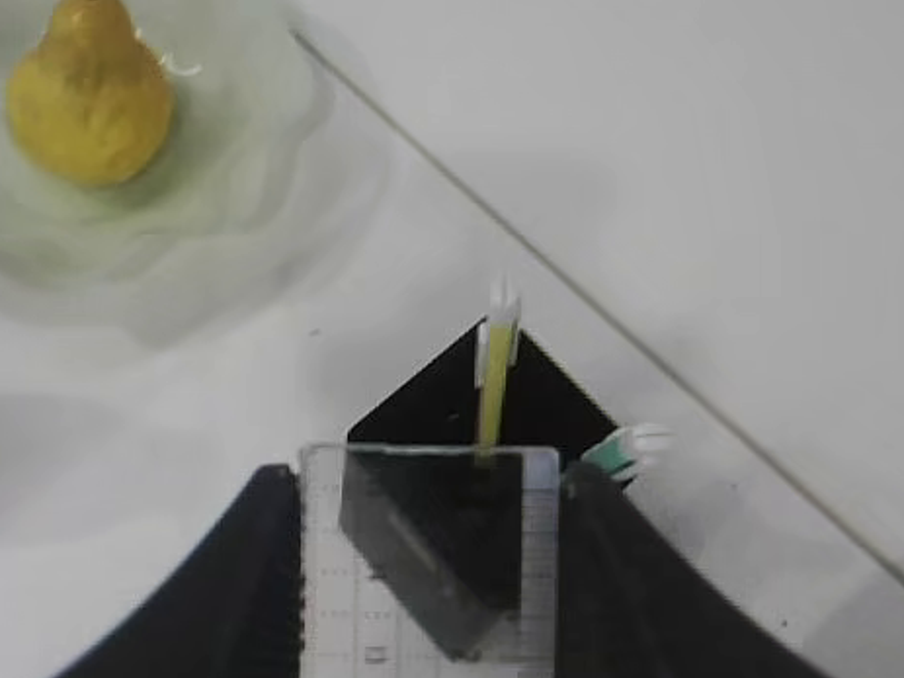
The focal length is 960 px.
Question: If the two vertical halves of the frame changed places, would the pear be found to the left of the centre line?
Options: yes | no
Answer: no

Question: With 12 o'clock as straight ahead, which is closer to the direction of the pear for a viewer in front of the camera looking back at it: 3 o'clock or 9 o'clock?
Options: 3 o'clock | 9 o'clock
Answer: 3 o'clock

